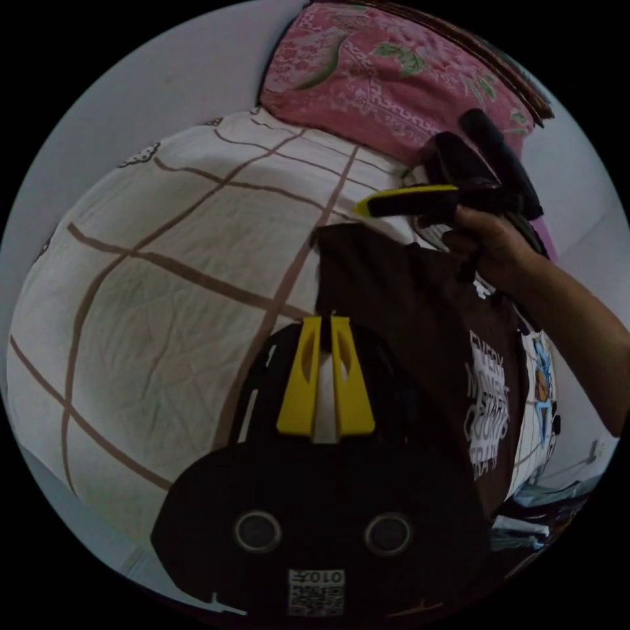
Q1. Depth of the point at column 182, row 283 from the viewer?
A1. 17.0 centimetres

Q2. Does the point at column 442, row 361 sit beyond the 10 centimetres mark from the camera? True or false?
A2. True

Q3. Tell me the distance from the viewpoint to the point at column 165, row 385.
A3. 13.3 centimetres

